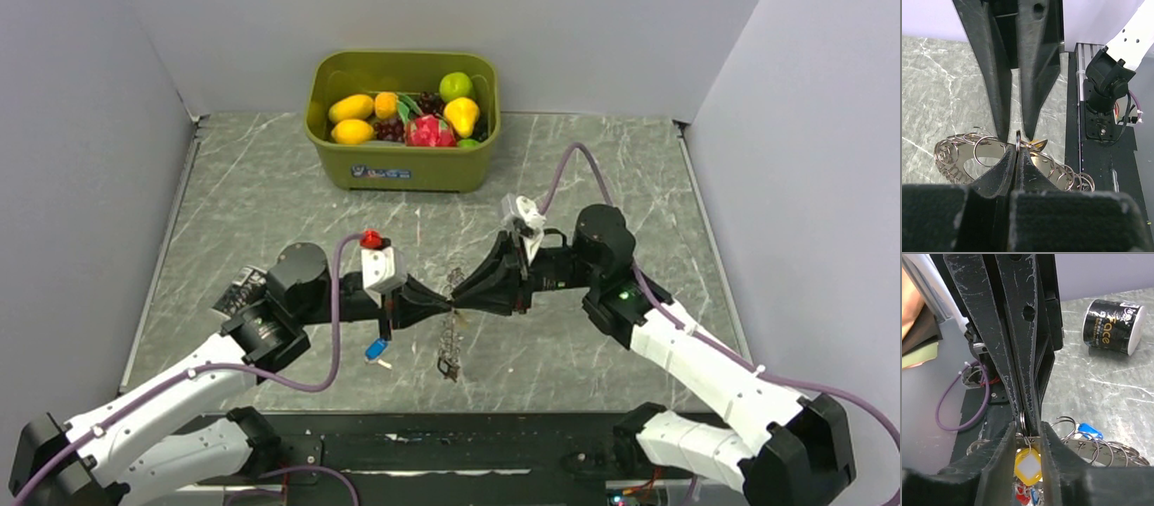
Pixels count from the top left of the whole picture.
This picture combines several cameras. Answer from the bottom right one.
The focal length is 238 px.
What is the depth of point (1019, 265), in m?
0.127
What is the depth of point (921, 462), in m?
0.470
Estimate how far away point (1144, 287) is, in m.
0.677
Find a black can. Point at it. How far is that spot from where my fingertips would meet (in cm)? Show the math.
Where the fingertips would meet: pixel (1027, 426), depth ≈ 14.9 cm
Black can: pixel (1112, 321), depth ≈ 46.3 cm
Forward = object depth − fingertip depth = 46.3 − 14.9 = 31.4 cm
Right of the fingertips ≈ 15.7 cm
Down from the fingertips ≈ -16.7 cm
Straight-line distance = √(forward² + right² + down²) = √(31.4² + 15.7² + (-16.7)²) = 38.9 cm
